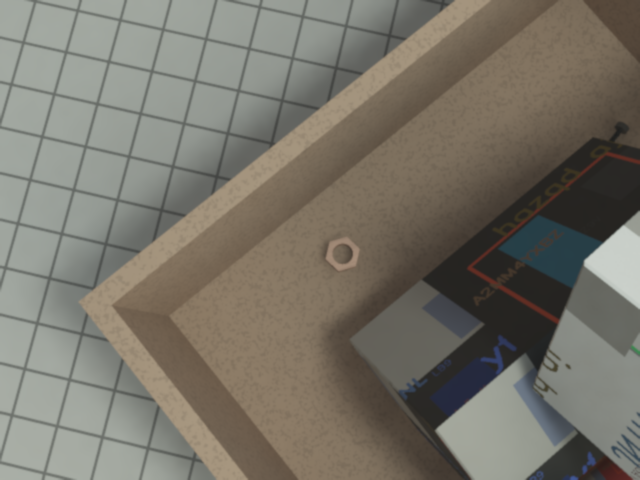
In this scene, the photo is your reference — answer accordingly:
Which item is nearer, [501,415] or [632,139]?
[501,415]

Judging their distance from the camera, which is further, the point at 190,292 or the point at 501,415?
the point at 190,292

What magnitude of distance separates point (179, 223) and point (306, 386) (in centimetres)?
14.3

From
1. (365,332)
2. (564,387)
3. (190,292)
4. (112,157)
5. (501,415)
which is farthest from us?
(112,157)

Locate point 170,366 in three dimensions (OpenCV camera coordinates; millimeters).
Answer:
(-61, 51, 340)

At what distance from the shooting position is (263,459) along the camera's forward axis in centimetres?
37.7

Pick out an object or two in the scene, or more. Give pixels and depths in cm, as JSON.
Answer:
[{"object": "nut", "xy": [342, 243], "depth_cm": 43.4}]

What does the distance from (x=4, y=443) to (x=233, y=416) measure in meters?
0.13

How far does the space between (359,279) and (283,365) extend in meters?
0.06

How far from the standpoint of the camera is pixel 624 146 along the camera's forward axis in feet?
1.25

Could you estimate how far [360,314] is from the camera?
1.436 ft

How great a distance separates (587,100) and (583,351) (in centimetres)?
22.2

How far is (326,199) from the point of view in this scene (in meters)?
0.45

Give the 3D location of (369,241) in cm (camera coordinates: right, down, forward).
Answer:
(2.6, 0.1, 44.3)

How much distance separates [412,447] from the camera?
0.43 meters

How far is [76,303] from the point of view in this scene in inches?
17.45

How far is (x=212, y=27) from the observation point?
46.2 centimetres

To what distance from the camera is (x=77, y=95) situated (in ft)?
1.50
